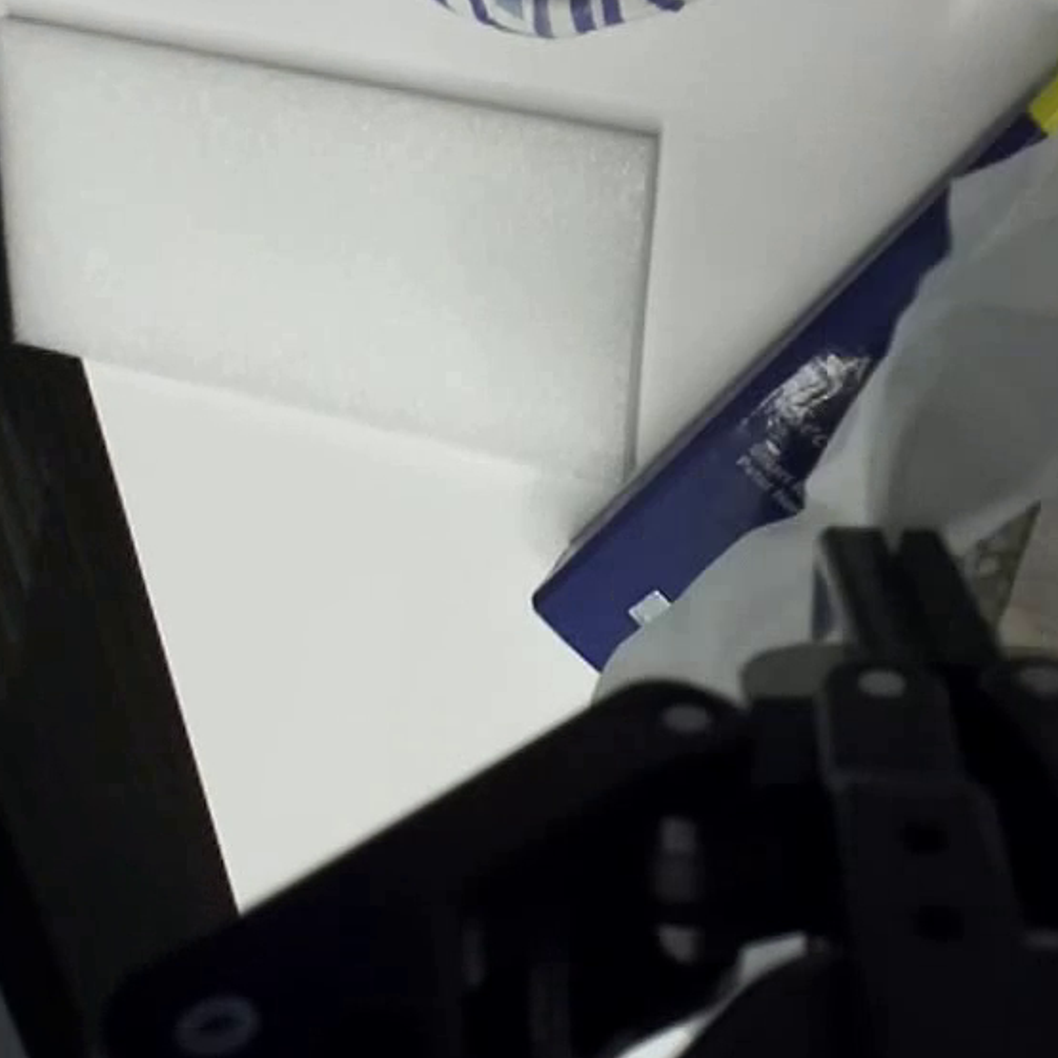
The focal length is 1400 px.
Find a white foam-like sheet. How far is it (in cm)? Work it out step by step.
Position in the image: (338, 246)
Edge pixels: (279, 403), (339, 79)
Span in the image = √((339 − 279)² + (403 − 79)²) = 330 px
Physical span ≈ 11.5 cm
Distance from the camera = focal length × physical span ÷ span in the image = 1400 × 11.5 ÷ 330 = 48.8 cm
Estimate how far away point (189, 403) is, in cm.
51.9
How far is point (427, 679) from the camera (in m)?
0.542
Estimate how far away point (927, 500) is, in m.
0.176
